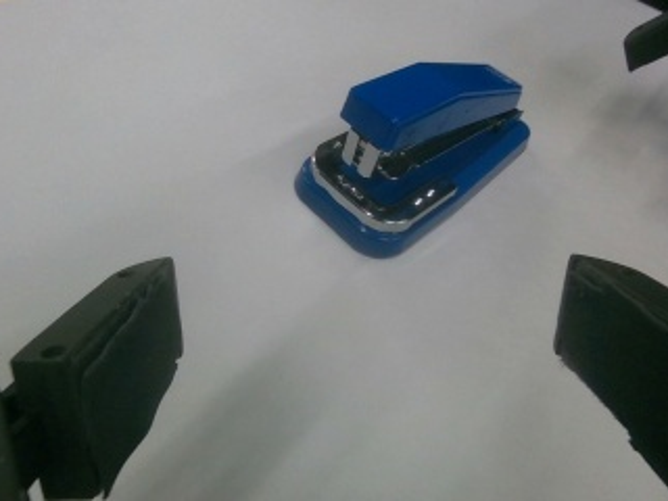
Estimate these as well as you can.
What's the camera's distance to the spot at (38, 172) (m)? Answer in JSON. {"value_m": 0.179}
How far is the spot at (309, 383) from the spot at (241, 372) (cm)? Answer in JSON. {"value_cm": 2.3}
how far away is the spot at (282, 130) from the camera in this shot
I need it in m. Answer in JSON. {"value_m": 0.224}
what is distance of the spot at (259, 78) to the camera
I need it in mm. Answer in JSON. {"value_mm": 247}
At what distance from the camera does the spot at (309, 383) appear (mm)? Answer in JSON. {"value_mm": 149}
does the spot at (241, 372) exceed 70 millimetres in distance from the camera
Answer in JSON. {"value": true}
